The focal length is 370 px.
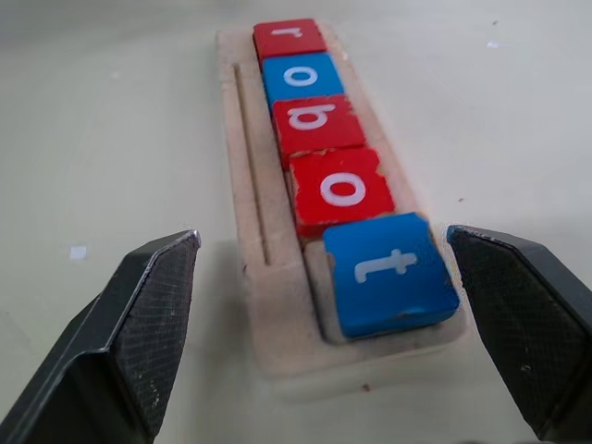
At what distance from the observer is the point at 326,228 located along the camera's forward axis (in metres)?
0.108

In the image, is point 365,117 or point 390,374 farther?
point 365,117

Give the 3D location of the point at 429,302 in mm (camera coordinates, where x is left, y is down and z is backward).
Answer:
(-35, 20, -91)

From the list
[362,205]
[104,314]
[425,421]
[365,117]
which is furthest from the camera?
[365,117]

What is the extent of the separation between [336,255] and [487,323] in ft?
0.128

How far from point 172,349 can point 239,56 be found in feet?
0.462

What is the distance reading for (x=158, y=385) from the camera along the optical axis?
0.226ft

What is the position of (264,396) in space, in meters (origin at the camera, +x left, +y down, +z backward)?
(0.007, 0.044, -0.091)

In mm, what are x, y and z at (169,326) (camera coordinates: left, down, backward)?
(25, 22, -76)

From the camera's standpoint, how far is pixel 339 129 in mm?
131

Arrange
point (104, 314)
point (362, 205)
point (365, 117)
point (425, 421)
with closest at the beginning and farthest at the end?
point (104, 314)
point (425, 421)
point (362, 205)
point (365, 117)

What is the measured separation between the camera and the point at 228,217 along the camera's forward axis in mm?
122

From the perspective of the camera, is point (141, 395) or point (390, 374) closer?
point (141, 395)

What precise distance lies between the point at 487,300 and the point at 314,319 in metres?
0.043

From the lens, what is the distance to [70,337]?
58 millimetres

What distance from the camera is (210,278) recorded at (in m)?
0.109

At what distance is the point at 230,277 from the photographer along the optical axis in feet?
0.357

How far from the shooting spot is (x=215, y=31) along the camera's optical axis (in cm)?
19.4

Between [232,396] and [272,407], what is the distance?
10 millimetres

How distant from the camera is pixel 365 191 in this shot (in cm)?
11.4

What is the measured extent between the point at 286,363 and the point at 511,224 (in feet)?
0.280

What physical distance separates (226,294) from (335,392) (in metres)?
0.040
